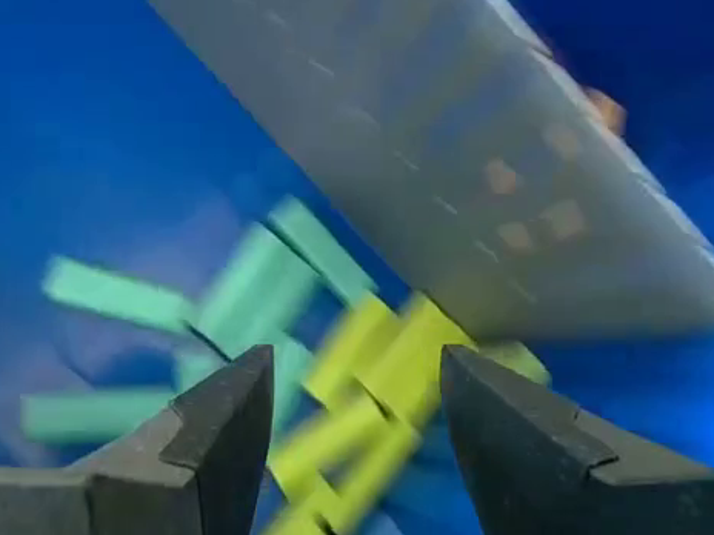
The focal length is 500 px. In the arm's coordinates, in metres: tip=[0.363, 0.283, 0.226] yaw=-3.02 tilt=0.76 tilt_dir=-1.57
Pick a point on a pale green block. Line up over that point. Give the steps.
Pale green block: pixel (85, 286)
Where the gripper would land: (293, 447)
Offset right in the picture: about -0.118 m
Offset up in the picture: about 0.081 m
Picture right, in the arm's axes = (cos(yaw), sin(yaw)) = (cos(-3.02), sin(-3.02)) = (-0.993, -0.121)
Picture up, in the arm's axes = (-sin(yaw), cos(yaw)) = (0.121, -0.993)
Move = offset right * picture right + offset up * picture up = -0.118 * (-0.993, -0.121) + 0.081 * (0.121, -0.993) = (0.127, -0.066) m
New position = tip + move = (0.363, 0.283) + (0.127, -0.066) = (0.490, 0.217) m
Distance to move = sqrt(0.127^2 + (-0.066)^2) = 0.143 m
Lined up before moving (within 0.02 m)? 0.143 >= 0.02, so no
